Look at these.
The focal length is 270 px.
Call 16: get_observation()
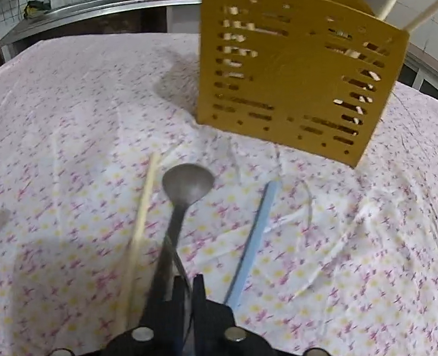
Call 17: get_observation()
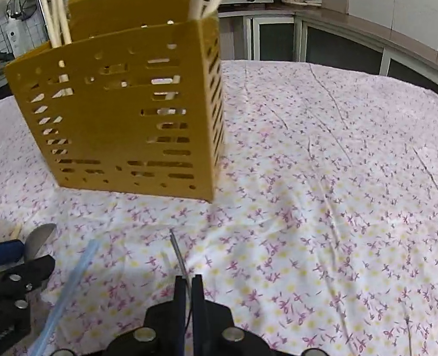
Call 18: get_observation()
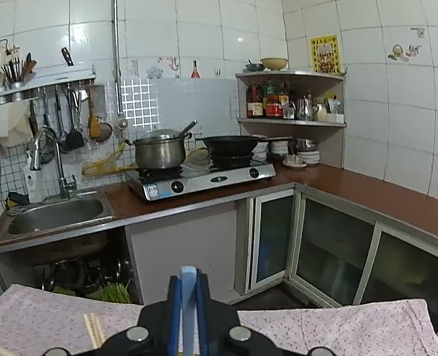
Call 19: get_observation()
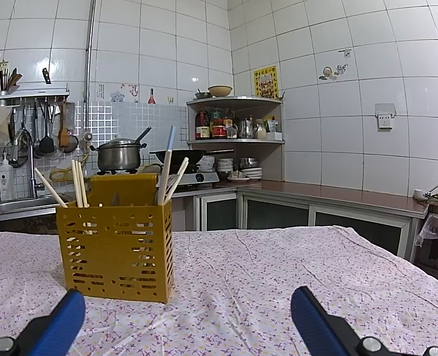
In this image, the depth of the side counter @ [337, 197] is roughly 123 cm.
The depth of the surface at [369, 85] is 149 cm.
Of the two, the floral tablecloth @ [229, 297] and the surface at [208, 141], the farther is the surface at [208, 141].
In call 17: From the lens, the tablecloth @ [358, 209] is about 19 cm away.
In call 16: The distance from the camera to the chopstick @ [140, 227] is 16 cm.
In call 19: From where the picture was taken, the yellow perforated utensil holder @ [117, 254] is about 31 cm away.
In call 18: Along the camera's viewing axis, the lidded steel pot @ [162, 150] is 119 cm out.
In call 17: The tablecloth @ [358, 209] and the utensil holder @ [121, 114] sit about 19 cm from each other.
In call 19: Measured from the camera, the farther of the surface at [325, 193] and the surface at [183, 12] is the surface at [183, 12].
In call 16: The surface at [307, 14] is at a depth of 15 cm.
